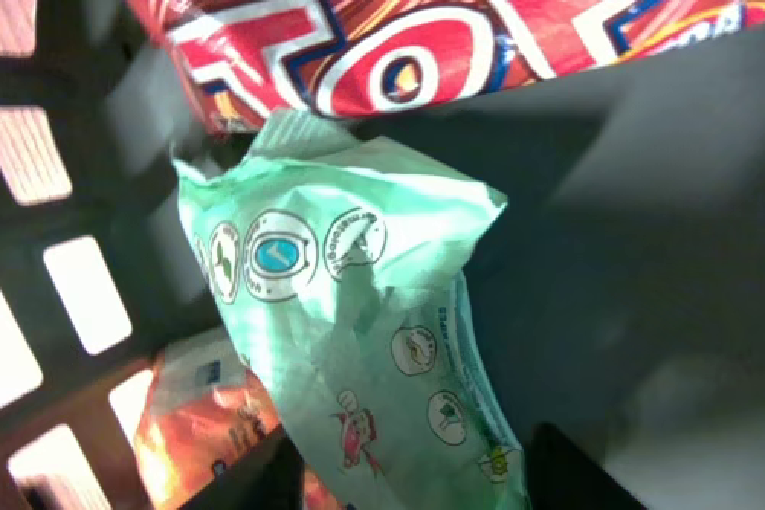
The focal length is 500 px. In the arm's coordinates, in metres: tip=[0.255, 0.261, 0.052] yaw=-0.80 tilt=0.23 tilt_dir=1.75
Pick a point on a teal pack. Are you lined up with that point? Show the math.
Teal pack: pixel (336, 228)
Where the gripper would land: (407, 451)
Offset right in the image ~ -0.011 m
Offset up in the image ~ 0.044 m
Image right, in the arm's axes = (cos(yaw), sin(yaw)) = (cos(-0.80), sin(-0.80)) = (0.697, -0.717)
Image up, in the arm's axes = (-sin(yaw), cos(yaw)) = (0.717, 0.697)
Move = offset right * image right + offset up * image up = -0.011 * (0.697, -0.717) + 0.044 * (0.717, 0.697) = (0.024, 0.039) m
New position = tip + move = (0.255, 0.261) + (0.024, 0.039) = (0.279, 0.300) m
Length of the move = sqrt(0.024**2 + 0.039**2) = 0.046 m
Lined up (within 0.02 m)? 0.046 >= 0.02, so no
